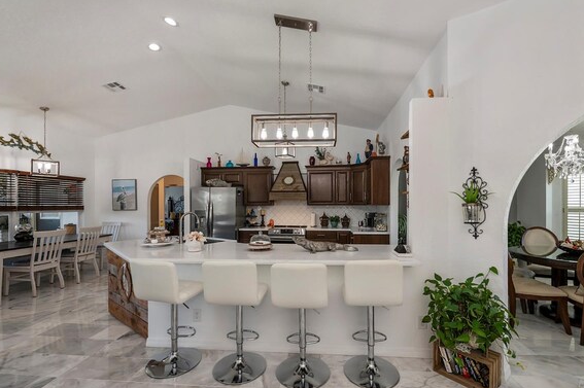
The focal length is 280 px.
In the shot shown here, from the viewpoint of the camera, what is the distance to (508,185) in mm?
2282

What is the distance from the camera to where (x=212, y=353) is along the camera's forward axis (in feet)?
8.90

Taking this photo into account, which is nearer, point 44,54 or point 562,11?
point 562,11

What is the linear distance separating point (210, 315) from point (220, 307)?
0.45ft

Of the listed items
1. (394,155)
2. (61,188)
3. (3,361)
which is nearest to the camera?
(3,361)

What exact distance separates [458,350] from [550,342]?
4.91 feet

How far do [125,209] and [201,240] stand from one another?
481cm

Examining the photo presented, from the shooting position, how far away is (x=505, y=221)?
7.73ft

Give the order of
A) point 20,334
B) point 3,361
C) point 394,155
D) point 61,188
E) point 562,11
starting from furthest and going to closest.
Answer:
1. point 61,188
2. point 394,155
3. point 20,334
4. point 3,361
5. point 562,11

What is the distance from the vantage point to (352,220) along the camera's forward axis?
5.85m

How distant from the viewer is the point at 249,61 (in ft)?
12.6

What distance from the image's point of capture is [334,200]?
5562mm

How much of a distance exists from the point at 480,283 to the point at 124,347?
3471mm

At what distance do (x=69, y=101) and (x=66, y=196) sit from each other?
2392 mm

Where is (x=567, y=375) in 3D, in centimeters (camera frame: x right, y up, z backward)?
(232, -153, -227)

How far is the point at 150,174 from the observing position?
663cm

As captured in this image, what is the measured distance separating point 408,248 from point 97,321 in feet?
12.5

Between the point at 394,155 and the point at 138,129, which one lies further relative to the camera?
the point at 138,129

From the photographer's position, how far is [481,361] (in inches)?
81.9

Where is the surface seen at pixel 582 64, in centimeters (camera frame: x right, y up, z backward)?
(217, 97, -205)

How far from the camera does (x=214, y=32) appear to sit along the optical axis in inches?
129

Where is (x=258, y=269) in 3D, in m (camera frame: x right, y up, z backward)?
(-0.33, -0.74, -2.70)

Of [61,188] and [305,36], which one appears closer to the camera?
[305,36]
